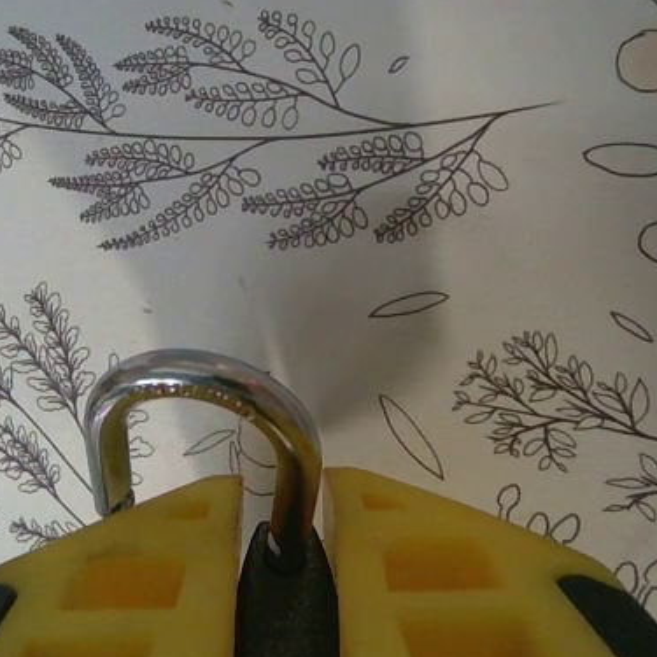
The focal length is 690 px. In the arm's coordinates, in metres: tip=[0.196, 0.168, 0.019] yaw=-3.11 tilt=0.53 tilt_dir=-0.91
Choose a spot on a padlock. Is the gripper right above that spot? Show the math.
Padlock: pixel (288, 596)
Where the gripper would land: (283, 505)
Gap right in the picture: about 0.006 m
Gap up in the picture: about -0.005 m
Picture right, in the arm's axes = (cos(yaw), sin(yaw)) = (cos(-3.11), sin(-3.11)) = (-1.000, -0.032)
Picture up, in the arm's axes = (-sin(yaw), cos(yaw)) = (0.032, -1.000)
Move = gap right * picture right + gap up * picture up = 0.006 * (-1.000, -0.032) + (-0.005) * (0.032, -1.000) = (-0.006, 0.005) m
New position = tip + move = (0.196, 0.168) + (-0.006, 0.005) = (0.190, 0.173) m
Length of the move = sqrt((-0.006)^2 + 0.005^2) = 0.008 m
Lined up (within 0.02 m)? 0.008 < 0.02, so yes
